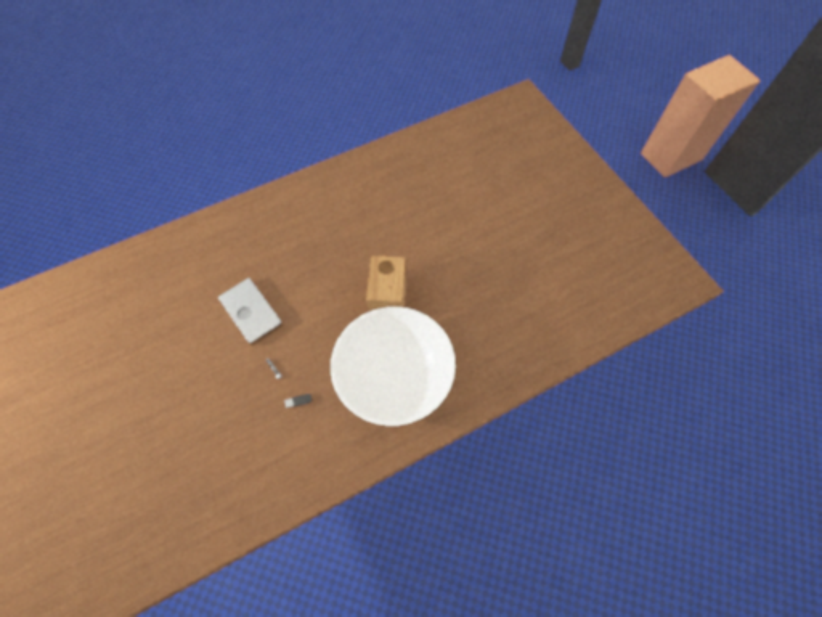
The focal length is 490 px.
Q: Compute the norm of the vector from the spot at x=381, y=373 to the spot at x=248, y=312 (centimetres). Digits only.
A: 27.3
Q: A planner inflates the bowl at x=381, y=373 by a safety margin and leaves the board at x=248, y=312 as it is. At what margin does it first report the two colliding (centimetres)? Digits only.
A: 13.3
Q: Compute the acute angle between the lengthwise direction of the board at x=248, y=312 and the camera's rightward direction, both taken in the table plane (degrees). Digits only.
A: 52
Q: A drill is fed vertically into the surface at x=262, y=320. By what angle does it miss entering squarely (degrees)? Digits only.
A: 1
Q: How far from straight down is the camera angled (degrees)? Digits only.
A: 26
